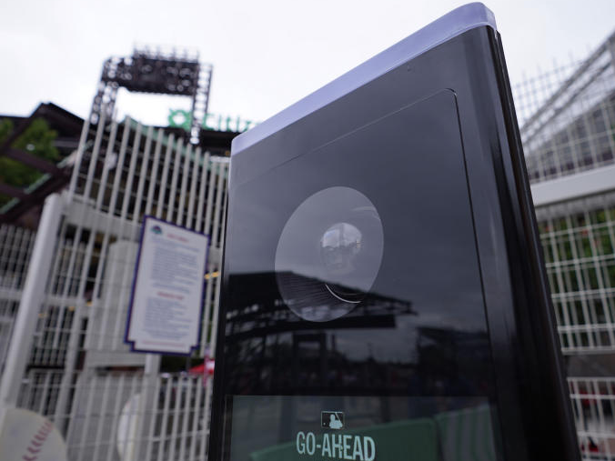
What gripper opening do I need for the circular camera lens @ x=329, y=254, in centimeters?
Side to side, the width of the circular camera lens @ x=329, y=254 is about 11.8 cm.
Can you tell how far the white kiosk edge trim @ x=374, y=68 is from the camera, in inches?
The white kiosk edge trim @ x=374, y=68 is at a depth of 15.0 in.
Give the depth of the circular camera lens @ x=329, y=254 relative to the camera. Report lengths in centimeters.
In this image, the depth of the circular camera lens @ x=329, y=254 is roughly 38.3 cm.
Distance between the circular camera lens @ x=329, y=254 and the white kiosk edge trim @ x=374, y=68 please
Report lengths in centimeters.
Between the circular camera lens @ x=329, y=254 and the white kiosk edge trim @ x=374, y=68, the distance is 16.3 cm.
